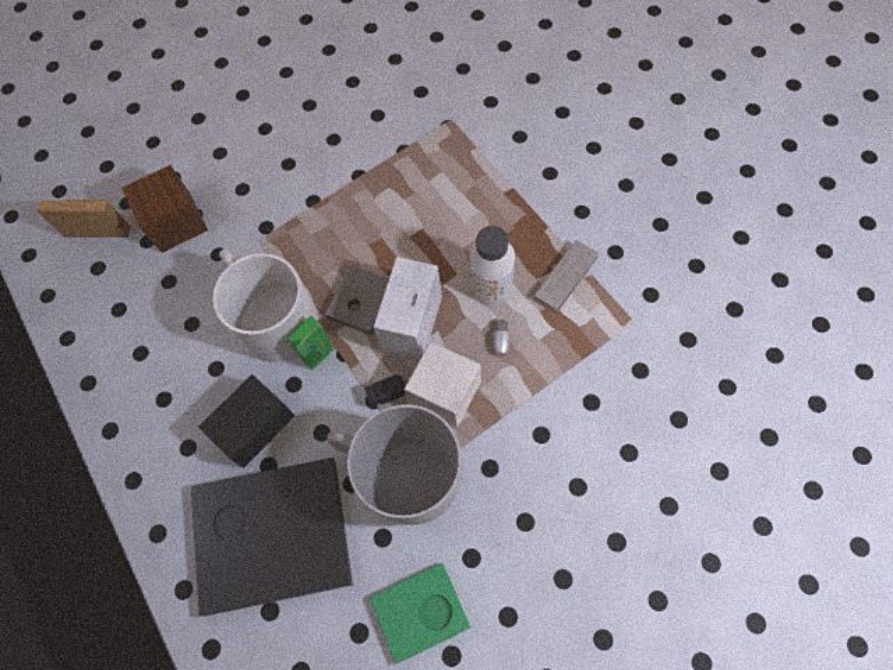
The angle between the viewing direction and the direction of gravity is 22 deg.
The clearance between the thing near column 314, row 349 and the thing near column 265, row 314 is 7 millimeters.
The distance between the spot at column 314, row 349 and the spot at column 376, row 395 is 76 millimeters.
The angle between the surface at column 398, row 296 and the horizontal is 0 deg.
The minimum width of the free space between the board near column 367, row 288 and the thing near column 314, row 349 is 22 millimeters.
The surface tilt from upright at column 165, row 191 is 90 deg.
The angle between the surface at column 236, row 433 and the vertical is 90 deg.
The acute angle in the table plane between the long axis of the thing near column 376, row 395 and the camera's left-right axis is 22 deg.
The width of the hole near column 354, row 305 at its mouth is 14 millimeters.
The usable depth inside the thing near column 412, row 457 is 93 millimeters.
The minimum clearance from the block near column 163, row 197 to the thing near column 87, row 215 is 19 millimeters.
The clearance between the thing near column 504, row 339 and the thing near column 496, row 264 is 21 millimeters.
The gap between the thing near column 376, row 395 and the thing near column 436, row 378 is 7 millimeters.
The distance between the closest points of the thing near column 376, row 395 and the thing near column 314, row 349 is 59 millimeters.
